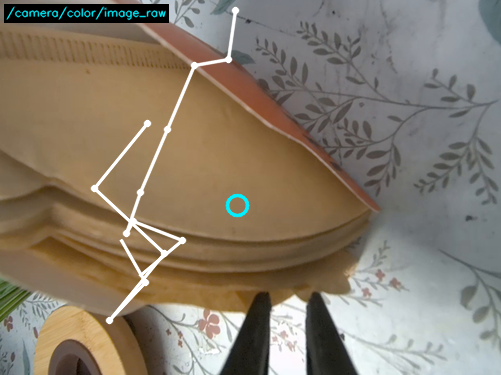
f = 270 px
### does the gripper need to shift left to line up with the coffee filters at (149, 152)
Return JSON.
{"value": true}

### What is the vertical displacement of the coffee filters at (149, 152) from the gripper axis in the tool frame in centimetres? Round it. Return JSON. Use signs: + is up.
{"up_cm": 5}

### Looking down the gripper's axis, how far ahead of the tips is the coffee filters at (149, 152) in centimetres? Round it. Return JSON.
{"value_cm": 1}

